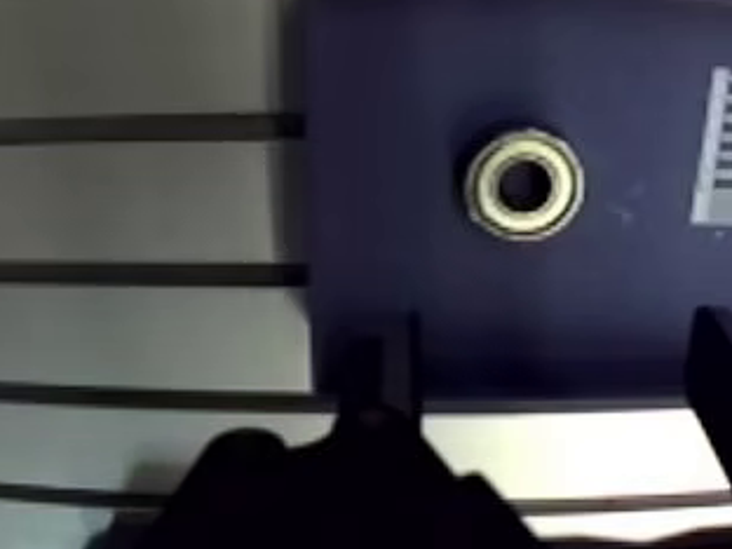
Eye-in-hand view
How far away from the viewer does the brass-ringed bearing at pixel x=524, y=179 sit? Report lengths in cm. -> 25.9
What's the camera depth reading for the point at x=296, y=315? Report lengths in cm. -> 29.4
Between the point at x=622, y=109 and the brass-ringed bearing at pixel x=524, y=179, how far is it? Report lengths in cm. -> 3.6
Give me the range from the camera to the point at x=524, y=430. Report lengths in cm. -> 31.3
